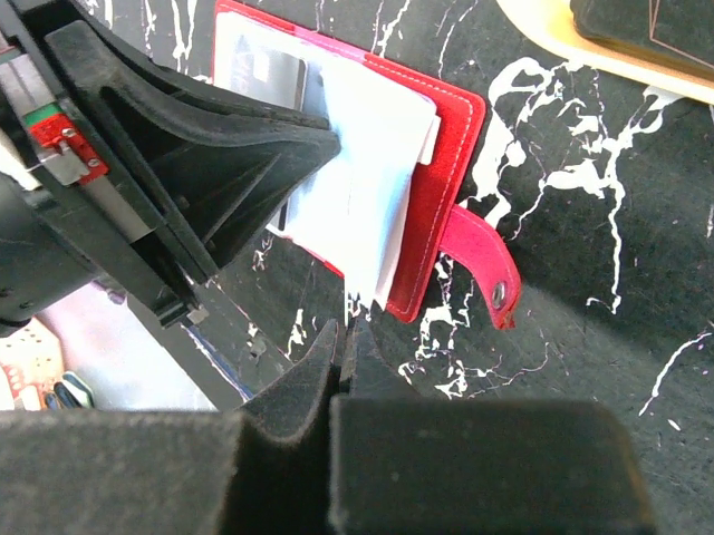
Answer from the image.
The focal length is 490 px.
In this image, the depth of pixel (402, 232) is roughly 20.7 cm.
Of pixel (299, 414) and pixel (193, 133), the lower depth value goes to pixel (299, 414).
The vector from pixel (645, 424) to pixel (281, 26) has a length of 22.3 cm.
